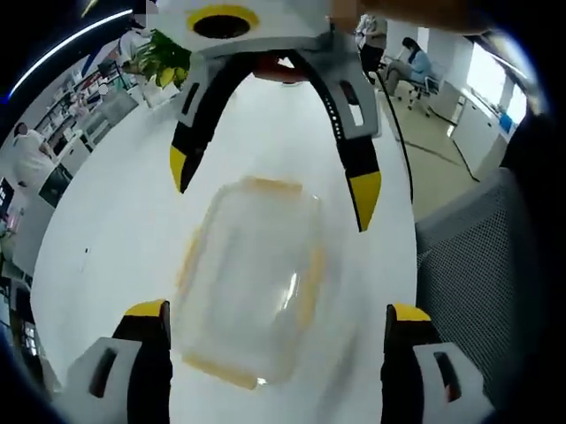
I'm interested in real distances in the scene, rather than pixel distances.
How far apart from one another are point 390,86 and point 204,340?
3.552m

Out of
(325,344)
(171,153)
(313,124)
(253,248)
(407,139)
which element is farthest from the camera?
(407,139)

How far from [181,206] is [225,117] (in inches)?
10.45

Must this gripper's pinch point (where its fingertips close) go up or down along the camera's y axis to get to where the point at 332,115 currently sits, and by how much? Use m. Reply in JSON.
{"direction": "up", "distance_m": 0.110}

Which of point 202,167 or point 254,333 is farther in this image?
point 202,167

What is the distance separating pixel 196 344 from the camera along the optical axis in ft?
0.551

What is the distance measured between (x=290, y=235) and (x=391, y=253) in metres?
0.135

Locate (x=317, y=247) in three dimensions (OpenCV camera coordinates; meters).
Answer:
(0.045, 0.035, 0.222)

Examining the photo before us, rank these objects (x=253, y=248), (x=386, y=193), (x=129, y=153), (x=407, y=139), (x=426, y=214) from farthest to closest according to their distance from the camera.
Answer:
(x=407, y=139)
(x=426, y=214)
(x=129, y=153)
(x=386, y=193)
(x=253, y=248)

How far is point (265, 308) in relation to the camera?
0.189 meters

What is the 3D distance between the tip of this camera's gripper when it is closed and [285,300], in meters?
0.080

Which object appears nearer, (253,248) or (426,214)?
(253,248)

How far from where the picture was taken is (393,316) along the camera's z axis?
77 millimetres

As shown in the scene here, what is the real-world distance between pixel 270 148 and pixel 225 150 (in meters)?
0.088

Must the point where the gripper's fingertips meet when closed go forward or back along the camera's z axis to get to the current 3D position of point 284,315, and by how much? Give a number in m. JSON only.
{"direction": "forward", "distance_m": 0.060}

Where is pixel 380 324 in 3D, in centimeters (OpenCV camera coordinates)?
(11.4, 12.2, 16.7)

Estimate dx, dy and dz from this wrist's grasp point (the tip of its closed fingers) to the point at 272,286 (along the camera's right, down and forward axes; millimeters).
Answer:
(-7, 26, 78)

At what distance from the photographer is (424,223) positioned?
0.707 ft

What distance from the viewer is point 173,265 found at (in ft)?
0.722

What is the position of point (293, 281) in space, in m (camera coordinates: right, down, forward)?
(0.014, 0.071, 0.204)

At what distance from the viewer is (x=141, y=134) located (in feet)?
1.454

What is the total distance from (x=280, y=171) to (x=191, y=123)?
192mm

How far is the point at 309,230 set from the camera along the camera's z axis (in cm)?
23.4

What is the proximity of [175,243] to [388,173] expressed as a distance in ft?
1.174

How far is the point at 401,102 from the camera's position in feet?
7.098

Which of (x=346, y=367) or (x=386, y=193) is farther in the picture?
(x=386, y=193)

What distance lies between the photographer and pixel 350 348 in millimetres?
158
